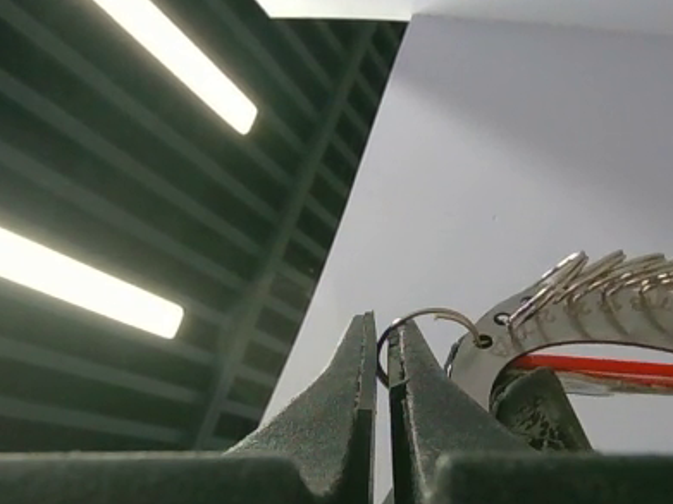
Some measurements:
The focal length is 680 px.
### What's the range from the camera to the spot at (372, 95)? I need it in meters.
roughly 2.93 m

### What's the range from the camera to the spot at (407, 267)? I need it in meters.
roughly 0.89 m

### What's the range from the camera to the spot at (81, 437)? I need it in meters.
roughly 2.10 m

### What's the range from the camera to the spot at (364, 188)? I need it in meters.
roughly 0.96 m

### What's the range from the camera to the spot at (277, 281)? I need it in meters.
roughly 2.71 m

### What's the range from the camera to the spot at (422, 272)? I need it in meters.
roughly 0.88 m

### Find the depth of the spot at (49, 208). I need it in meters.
roughly 1.81 m

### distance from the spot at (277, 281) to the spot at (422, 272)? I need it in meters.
roughly 1.86 m

